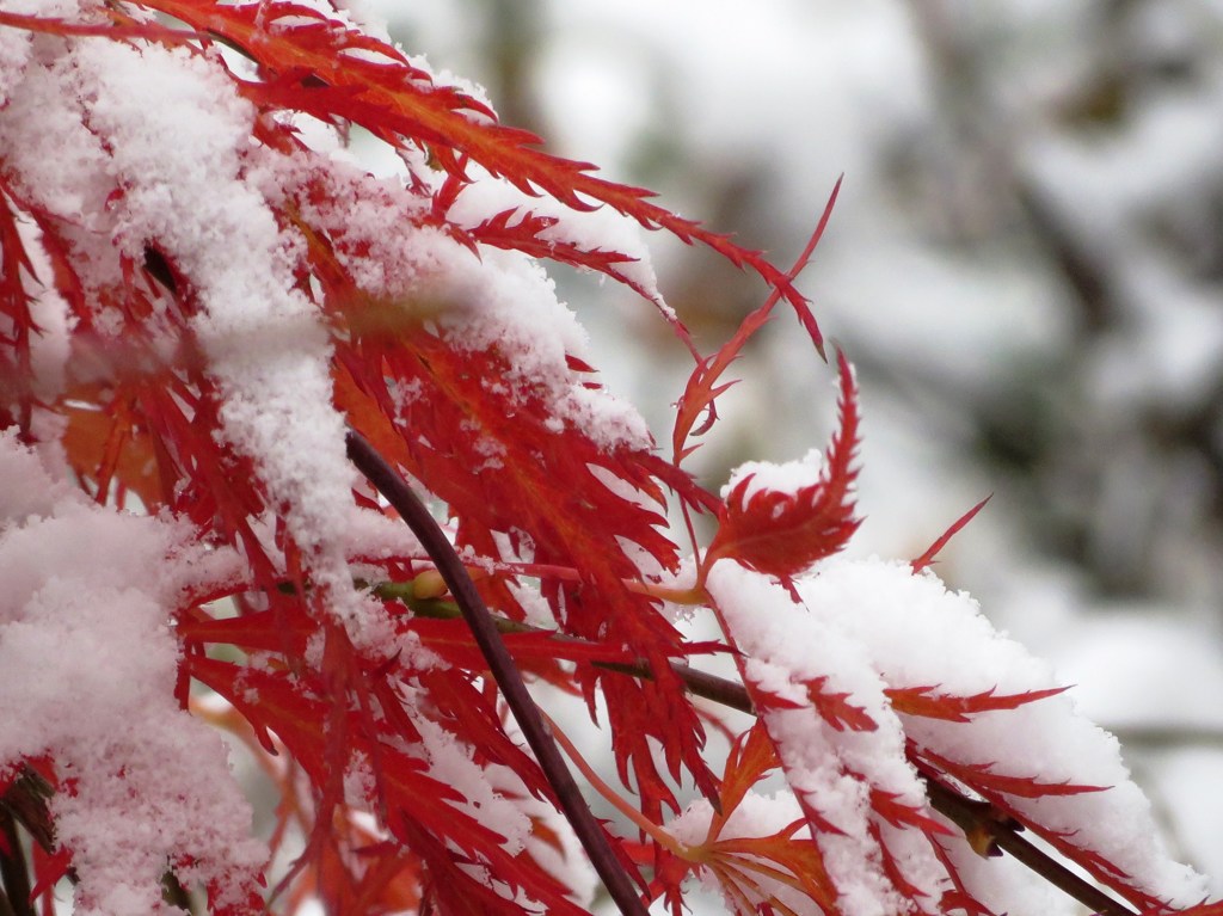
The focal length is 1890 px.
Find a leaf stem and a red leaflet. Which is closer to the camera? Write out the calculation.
Leaf stem: at (615, 795), depth ≈ 24.6 cm
Red leaflet: at (796, 512), depth ≈ 21.4 cm
Compare the depths: 21.4 < 24.6
Closer: red leaflet
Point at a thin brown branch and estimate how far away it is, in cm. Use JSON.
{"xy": [941, 798], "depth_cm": 23.9}
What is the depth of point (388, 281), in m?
0.229
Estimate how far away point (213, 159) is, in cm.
22.0
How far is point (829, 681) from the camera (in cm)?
22.4
